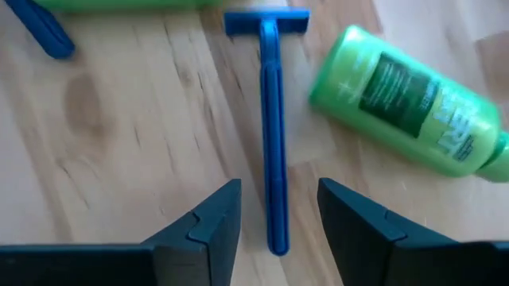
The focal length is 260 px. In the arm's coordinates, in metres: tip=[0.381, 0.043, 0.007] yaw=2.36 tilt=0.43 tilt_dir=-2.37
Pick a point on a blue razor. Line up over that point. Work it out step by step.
Blue razor: pixel (270, 119)
Spot straight below the gripper: (283, 184)
Error right in the image ≈ -0.006 m
Error up in the image ≈ 0.029 m
Image right, in the arm's axes = (cos(yaw), sin(yaw)) = (cos(2.36), sin(2.36)) = (-0.710, 0.704)
Image up, in the arm's axes = (-sin(yaw), cos(yaw)) = (-0.704, -0.710)
Move = error right × image right + error up × image up = -0.006 × (-0.710, 0.704) + 0.029 × (-0.704, -0.710) = (-0.016, -0.025) m
New position = tip + move = (0.381, 0.043) + (-0.016, -0.025) = (0.365, 0.018) m
Distance to move = √((-0.016)² + (-0.025)²) = 0.030 m
Already lined up (within 0.02 m)? 0.030 ≥ 0.02, so no
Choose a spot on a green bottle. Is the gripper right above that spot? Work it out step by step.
Green bottle: pixel (406, 100)
Spot straight below the gripper: (283, 184)
Error right in the image ≈ 0.048 m
Error up in the image ≈ 0.035 m
Image right, in the arm's axes = (cos(yaw), sin(yaw)) = (cos(2.36), sin(2.36)) = (-0.710, 0.704)
Image up, in the arm's axes = (-sin(yaw), cos(yaw)) = (-0.704, -0.710)
Move = error right × image right + error up × image up = 0.048 × (-0.710, 0.704) + 0.035 × (-0.704, -0.710) = (-0.059, 0.009) m
New position = tip + move = (0.381, 0.043) + (-0.059, 0.009) = (0.322, 0.052) m
Distance to move = √((-0.059)² + 0.009²) = 0.060 m
Lined up (within 0.02 m)? 0.060 ≥ 0.02, so no
